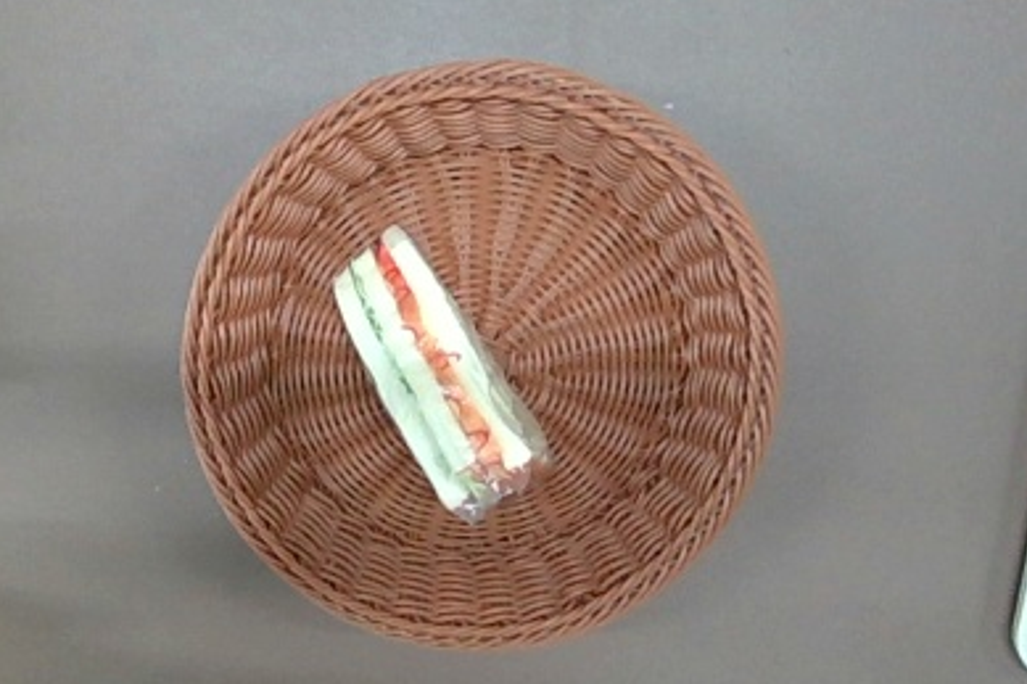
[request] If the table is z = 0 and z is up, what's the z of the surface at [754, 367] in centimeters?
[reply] The surface at [754, 367] is 5.8 centimetres above the table.
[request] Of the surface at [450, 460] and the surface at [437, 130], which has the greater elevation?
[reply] The one that's higher is the surface at [450, 460].
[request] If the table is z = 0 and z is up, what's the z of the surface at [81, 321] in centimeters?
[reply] Relative to the table, the height of the surface at [81, 321] is 0.0 centimetres.
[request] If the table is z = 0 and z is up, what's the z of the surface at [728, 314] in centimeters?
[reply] Relative to the table, the height of the surface at [728, 314] is 4.4 centimetres.
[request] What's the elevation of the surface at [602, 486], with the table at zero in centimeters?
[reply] Relative to the table, the height of the surface at [602, 486] is 1.6 centimetres.
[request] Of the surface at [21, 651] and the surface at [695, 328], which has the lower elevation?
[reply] The one that's lower is the surface at [21, 651].
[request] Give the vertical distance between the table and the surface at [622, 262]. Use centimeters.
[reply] The surface at [622, 262] is 1.6 centimetres above the table.
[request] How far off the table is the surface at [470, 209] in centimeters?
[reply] Measured up from the table, the surface at [470, 209] is at 1.6 centimetres.
